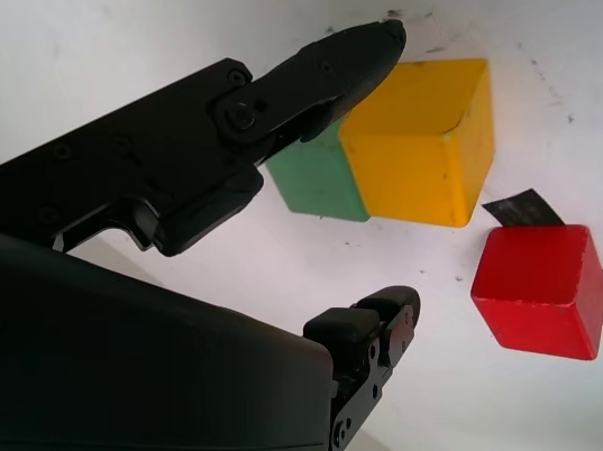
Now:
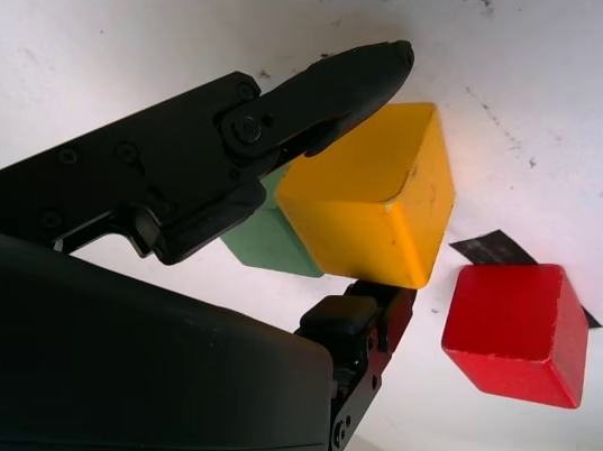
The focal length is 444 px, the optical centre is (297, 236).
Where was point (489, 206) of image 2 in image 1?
[524, 164]
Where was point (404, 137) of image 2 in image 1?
[459, 85]
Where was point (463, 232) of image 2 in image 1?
[496, 192]
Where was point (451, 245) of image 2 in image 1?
[484, 206]
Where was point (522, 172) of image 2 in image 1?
[560, 128]
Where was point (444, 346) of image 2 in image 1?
[473, 295]
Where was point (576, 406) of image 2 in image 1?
[593, 358]
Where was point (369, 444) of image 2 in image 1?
[373, 440]
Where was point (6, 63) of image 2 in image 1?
[79, 18]
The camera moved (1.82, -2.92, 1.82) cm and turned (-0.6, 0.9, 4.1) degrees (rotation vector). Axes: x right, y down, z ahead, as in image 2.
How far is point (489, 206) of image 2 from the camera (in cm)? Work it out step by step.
Match in image 1: (524, 164)
Lens distortion: small
Without the rotation = (524, 164) rotated by (0.6, -0.9, -4.1) degrees = (510, 144)
Shift in y = 144 - 206 = -62 px
Pixels from centre = 144 - 236 = -92 px
Depth = (focal length · move down - pixels from centre · move ahead) / shift = (444 · (-2.92) - (-92) · 1.82) / (-62) = (-1296.48 - (-167.44)) / (-62) = -1129.04 / (-62) = 18.2 cm
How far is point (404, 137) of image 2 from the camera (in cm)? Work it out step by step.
Match in image 1: (459, 85)
Lens distortion: small
Without the rotation = (459, 85) rotated by (0.6, -0.9, -4.1) degrees = (440, 70)
Shift in y = 70 - 137 = -67 px
Pixels from centre = 70 - 236 = -166 px
Depth = (focal length · move down - pixels from centre · move ahead) / shift = (444 · (-2.92) - (-166) · 1.82) / (-67) = (-1296.48 - (-302.12)) / (-67) = -994.36 / (-67) = 14.8 cm
